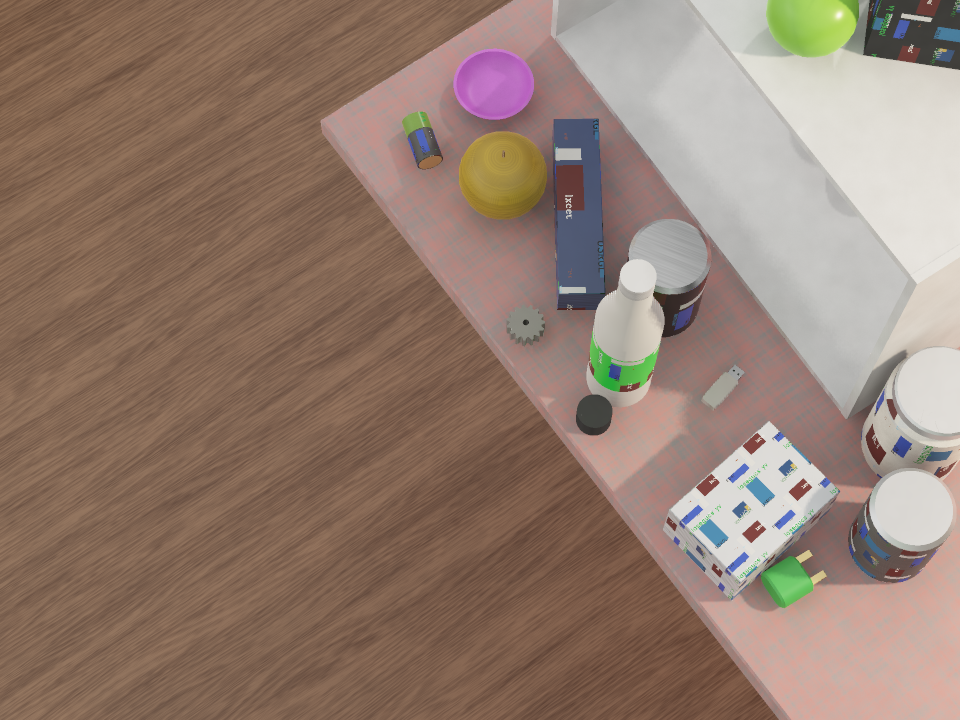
**Could you estimate how far the spot at pixel (523, 402) is from the camera? In m, please. Just the number.**
2.70

**Could you estimate how far the bottle at (626, 337) is from the camera? In m, please. Just the number.**
1.69

**Could you estimate how far the cap at (594, 415) is from the camera? In m, please. Just the number.**
1.80

**Could you estimate how far the spot at pixel (742, 455) is from the camera? In m, please. Just the number.**
1.74

**Could you estimate how far the can at (674, 269) is from the camera? In m, please. Just the number.**
1.76

**Could you estimate how far the spot at pixel (705, 567) is from the camera? In m, please. Just the number.**
1.76

